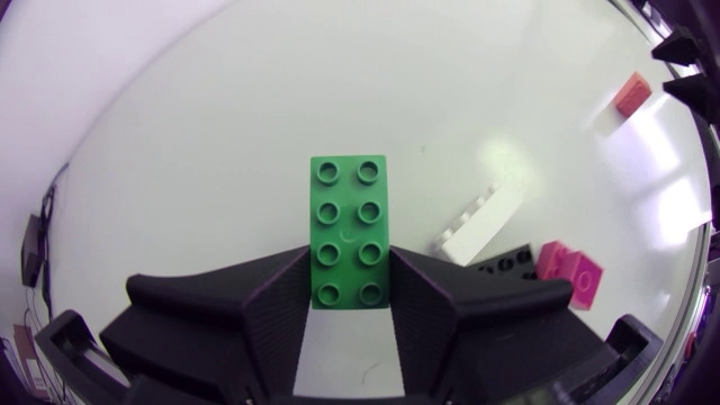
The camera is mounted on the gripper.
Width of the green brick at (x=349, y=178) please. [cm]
The green brick at (x=349, y=178): about 2.9 cm.
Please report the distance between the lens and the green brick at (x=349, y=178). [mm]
Maybe 99 mm.
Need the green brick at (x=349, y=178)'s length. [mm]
Roughly 60 mm.
